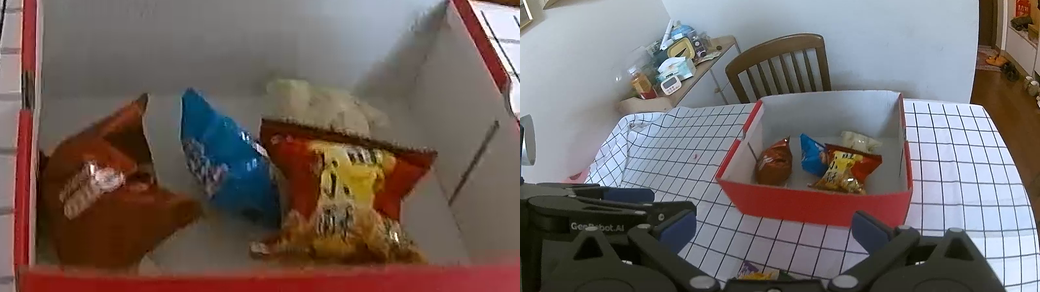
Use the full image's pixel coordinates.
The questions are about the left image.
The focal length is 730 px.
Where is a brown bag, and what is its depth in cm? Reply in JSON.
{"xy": [109, 196], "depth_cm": 37.3}
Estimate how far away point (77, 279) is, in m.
0.279
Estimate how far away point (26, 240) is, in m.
0.285
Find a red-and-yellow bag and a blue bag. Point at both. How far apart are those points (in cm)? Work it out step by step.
Red-and-yellow bag: at (341, 200), depth ≈ 38.4 cm
Blue bag: at (220, 156), depth ≈ 41.1 cm
Offset across the image ≈ 6.9 cm
Depth offset = 41.1 - 38.4 = 2.7 cm
Distance = √(offset across the image² + depth offset²) = √(6.9² + 2.7²) = 7.4 cm
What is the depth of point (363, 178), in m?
0.390
